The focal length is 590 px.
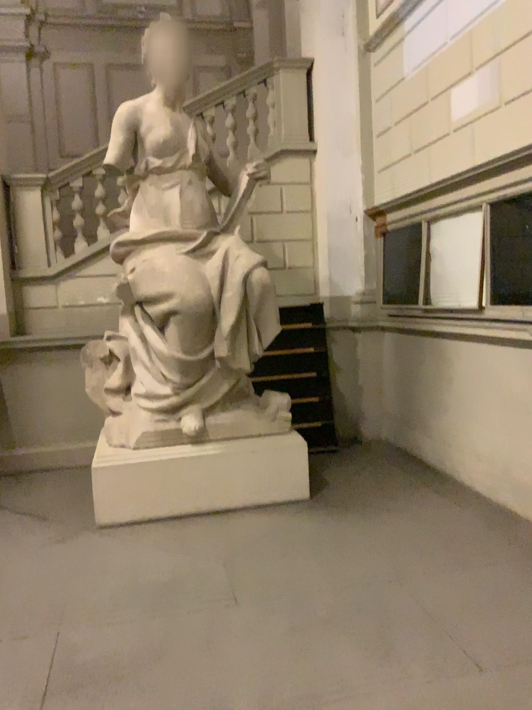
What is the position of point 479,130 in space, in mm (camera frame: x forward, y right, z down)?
(4133, 1501, -1516)

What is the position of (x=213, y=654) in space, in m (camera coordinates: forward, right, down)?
(2.66, -0.23, 1.38)

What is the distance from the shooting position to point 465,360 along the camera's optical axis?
4.58 m

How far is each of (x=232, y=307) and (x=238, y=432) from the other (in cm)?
99

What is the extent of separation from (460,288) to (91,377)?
10.0 ft

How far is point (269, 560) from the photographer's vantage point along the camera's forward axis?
3596mm

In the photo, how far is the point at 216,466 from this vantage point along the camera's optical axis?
433 centimetres

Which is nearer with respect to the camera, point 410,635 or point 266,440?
point 410,635

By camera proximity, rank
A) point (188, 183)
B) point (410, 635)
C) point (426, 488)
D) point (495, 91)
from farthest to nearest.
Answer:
point (426, 488)
point (188, 183)
point (495, 91)
point (410, 635)

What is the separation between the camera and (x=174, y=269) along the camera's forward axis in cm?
411

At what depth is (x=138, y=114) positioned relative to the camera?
4453 millimetres

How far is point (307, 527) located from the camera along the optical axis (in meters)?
4.09

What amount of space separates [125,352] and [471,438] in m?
2.77

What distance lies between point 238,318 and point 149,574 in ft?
5.74

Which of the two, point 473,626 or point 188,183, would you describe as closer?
point 473,626

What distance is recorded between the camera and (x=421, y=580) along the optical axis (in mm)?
3264

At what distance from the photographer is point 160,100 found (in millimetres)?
4469

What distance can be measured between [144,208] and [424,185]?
2291 millimetres

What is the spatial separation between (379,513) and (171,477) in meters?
1.53

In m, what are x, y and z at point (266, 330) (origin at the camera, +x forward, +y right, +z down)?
(4.22, 0.01, -0.12)

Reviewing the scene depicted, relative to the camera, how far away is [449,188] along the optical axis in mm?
4535

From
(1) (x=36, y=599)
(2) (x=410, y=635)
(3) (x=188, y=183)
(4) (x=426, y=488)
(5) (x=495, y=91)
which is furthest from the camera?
(4) (x=426, y=488)

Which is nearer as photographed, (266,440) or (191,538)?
(191,538)
